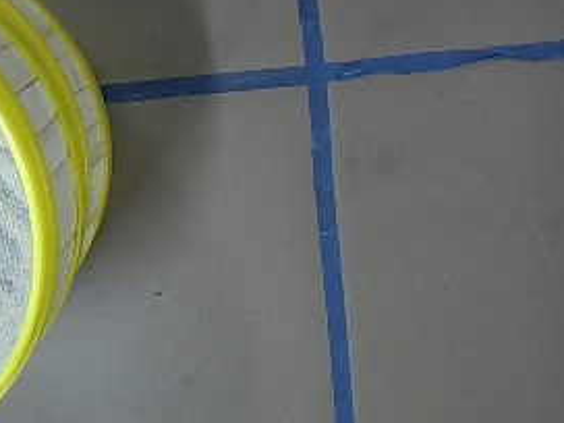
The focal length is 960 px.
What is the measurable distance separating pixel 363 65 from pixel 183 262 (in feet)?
0.460

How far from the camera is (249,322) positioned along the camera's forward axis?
521mm

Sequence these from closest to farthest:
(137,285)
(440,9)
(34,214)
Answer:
1. (34,214)
2. (440,9)
3. (137,285)

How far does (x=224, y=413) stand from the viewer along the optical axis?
0.534 meters

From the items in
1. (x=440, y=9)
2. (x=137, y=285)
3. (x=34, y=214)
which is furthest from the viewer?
(x=137, y=285)

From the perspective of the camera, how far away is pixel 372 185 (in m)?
0.502

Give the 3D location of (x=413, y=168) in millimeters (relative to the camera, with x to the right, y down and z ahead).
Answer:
(68, -22, 500)

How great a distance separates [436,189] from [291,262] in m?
0.085

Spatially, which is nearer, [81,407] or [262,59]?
[262,59]

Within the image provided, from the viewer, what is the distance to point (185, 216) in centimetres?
50.7

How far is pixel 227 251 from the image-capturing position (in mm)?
512

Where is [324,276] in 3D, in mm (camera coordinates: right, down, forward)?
(22, 34, 515)

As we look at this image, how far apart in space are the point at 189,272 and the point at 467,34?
190 millimetres

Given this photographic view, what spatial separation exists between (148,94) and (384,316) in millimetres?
171

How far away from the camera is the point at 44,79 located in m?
0.409

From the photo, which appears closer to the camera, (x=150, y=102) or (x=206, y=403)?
(x=150, y=102)

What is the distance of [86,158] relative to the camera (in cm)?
44.3

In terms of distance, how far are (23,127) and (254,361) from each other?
8.31 inches

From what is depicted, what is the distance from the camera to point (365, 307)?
51.9cm

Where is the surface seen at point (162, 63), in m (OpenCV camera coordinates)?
(-0.061, -0.075, 0.487)

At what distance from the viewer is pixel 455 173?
1.642 feet

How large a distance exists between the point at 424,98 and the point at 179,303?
169 millimetres

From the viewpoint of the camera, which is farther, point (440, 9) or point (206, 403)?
point (206, 403)
